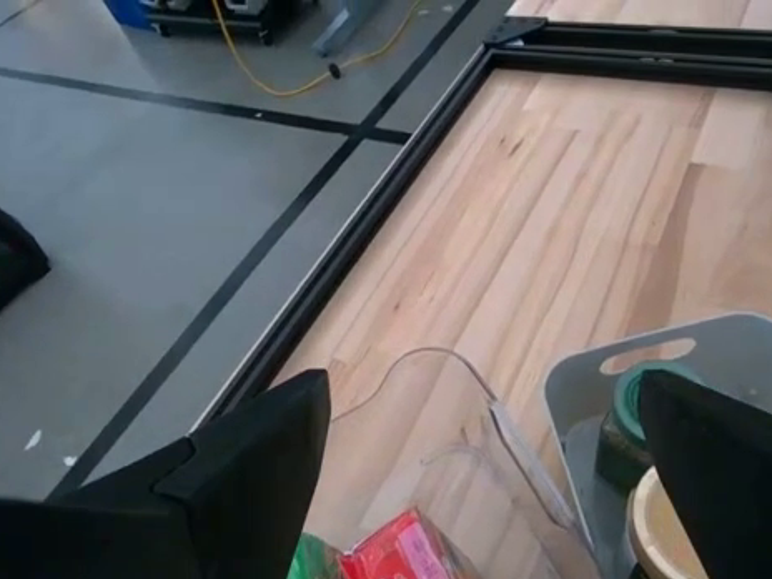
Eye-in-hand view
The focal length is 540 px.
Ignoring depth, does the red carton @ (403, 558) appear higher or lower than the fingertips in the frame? lower
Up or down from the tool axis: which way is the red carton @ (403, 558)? down
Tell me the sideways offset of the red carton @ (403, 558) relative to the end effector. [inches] 1in to the left
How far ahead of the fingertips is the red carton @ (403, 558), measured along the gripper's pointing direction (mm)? 77mm
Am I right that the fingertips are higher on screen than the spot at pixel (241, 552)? yes
